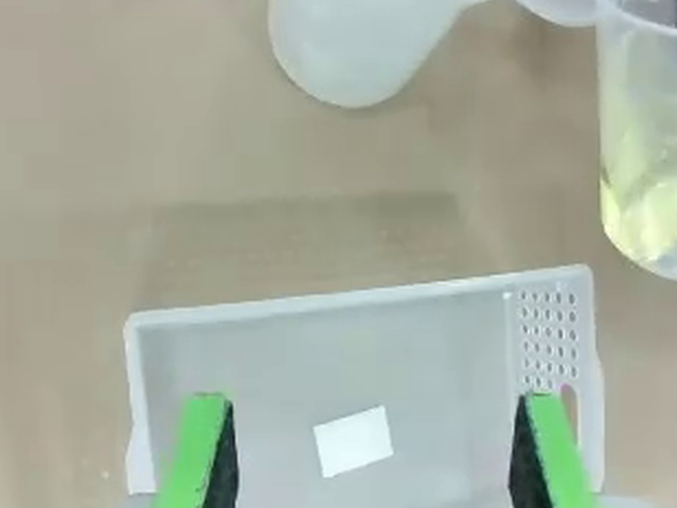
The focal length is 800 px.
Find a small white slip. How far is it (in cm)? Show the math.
Position in the image: (354, 440)
Endpoints: (317, 453), (389, 431)
Size in the image = √((389 - 317)² + (453 - 431)²) = 75 px
Real size ≈ 5.0 cm
Distance from the camera = focal length × real size / size in the image = 800 × 5.0 / 75 = 53.3 cm
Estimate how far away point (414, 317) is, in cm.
52.0
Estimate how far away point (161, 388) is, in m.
0.456
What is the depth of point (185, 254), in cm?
46.2
